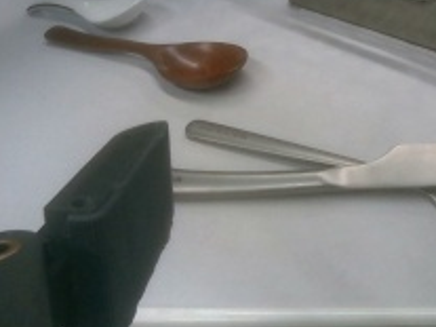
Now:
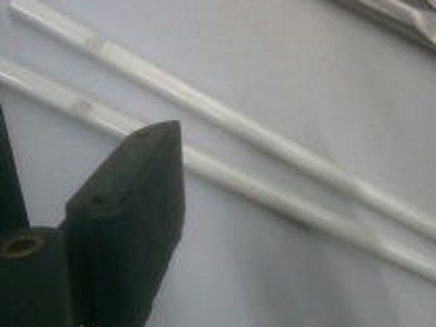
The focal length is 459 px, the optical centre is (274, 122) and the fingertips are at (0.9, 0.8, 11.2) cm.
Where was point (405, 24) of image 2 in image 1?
[317, 186]
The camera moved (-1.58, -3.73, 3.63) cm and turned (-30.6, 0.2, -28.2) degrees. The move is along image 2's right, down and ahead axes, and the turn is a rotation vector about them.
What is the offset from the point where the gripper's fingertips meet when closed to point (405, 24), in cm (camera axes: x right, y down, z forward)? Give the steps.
In image 1: (317, 186)
Lens distortion: small
Corrected for the turn = (317, 186) rotated by (30.6, -0.2, 28.2) degrees = (343, -45)
Shift in y = -45 - 24 = -69 px
Pixels from centre = -45 - 122 = -167 px
Depth = (focal length * move down - pixels from centre * move ahead) / shift = (459 * (-3.73) - (-167) * 3.63) / (-69) = (-1712.07 - (-606.21)) / (-69) = -1105.86 / (-69) = 16.0 cm
Right of the camera = (x - centre x) * depth / focal length = (405 - 274) * 16.0 / 459 = 4.6 cm
Down from the camera = (y - centre y) * depth / focal length = (24 - 122) * 16.0 / 459 = -3.4 cm
Offset = (right, down, depth) - fingertips = (4.6, -3.4, 16.0) - (0.9, 0.8, 11.2) = (3.7, -4.2, 4.8) cm
Between the fingers? no
